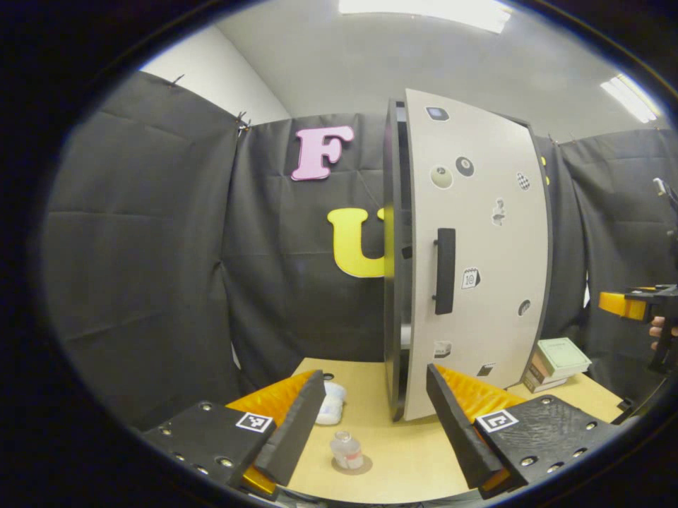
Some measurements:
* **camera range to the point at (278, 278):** 97.1 cm.
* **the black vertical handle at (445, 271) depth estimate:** 35.7 cm.
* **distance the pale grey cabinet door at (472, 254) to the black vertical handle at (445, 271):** 7.5 cm.
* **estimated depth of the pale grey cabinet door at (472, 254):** 37.0 cm.
